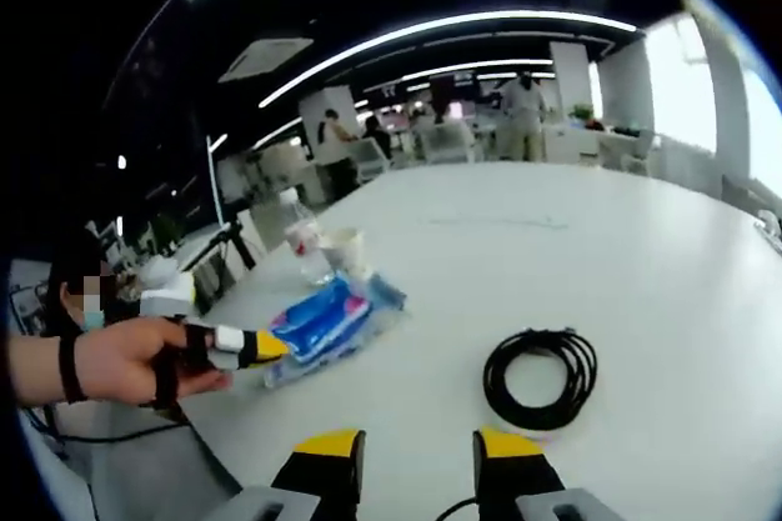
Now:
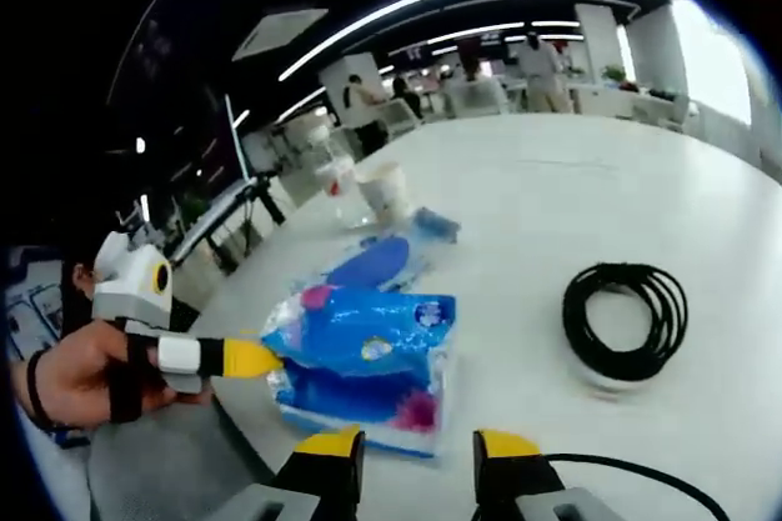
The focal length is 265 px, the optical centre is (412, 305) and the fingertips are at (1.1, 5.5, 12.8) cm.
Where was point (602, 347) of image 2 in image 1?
[516, 404]
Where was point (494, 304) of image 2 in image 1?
[429, 366]
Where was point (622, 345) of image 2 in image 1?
[537, 401]
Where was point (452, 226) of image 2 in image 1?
[400, 296]
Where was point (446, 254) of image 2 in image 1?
[394, 320]
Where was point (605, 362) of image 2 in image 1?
[518, 416]
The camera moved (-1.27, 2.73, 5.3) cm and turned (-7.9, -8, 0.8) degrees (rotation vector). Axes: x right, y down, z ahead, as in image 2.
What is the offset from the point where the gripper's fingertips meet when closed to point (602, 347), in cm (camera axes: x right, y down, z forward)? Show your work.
In image 1: (516, 404)
Lens distortion: too large to triangulate
Depth ≈ 14.6 cm
Right of the camera ≈ 13.1 cm
Down from the camera ≈ 2.9 cm
From the fingertips = (right, down, depth) - fingertips = (13.1, 2.9, 14.6) - (1.1, 5.5, 12.8) = (12.0, -2.6, 1.8) cm
Would the fingertips close on that exact spot? no
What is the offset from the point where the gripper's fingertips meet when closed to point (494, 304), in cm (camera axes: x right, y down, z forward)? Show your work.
In image 1: (429, 366)
Lens distortion: too large to triangulate
Depth ≈ 22.0 cm
Right of the camera ≈ 7.0 cm
Down from the camera ≈ -0.1 cm
From the fingertips = (right, down, depth) - fingertips = (7.0, -0.1, 22.0) - (1.1, 5.5, 12.8) = (5.9, -5.6, 9.2) cm
Would the fingertips close on that exact spot? no
